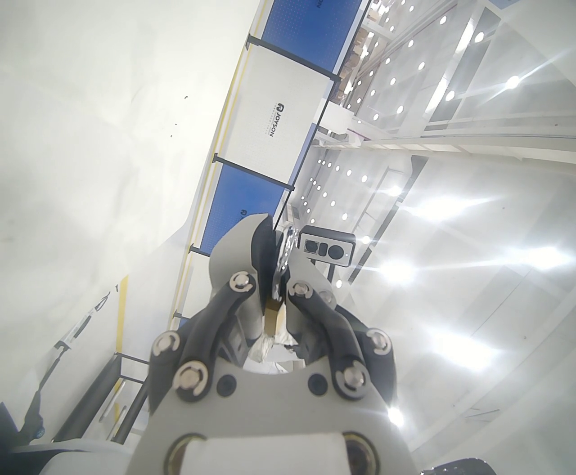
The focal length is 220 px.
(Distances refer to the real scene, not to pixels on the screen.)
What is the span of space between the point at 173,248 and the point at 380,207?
5.72 metres

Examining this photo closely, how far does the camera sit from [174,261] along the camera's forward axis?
3.04 m

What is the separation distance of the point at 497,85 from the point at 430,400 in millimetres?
6045

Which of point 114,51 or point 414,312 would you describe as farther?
point 414,312

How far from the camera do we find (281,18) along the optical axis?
230.3 centimetres

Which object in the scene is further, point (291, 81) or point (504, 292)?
point (504, 292)

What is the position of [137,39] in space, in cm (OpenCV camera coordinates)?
(-13.5, -18.7, 18.7)

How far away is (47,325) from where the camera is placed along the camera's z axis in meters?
0.22

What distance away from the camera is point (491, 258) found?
3364 mm

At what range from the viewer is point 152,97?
0.820 feet

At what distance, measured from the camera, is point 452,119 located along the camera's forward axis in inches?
180.95

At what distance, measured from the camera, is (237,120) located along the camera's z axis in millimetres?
2773

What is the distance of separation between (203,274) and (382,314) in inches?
168.27

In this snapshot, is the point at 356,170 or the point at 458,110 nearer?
the point at 458,110

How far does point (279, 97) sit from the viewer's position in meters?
2.63

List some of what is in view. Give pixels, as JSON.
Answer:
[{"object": "steel shackle", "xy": [285, 249]}]

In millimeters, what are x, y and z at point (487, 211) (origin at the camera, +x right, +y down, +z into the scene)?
(3670, -453, 3611)

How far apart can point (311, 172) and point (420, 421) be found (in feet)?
26.69
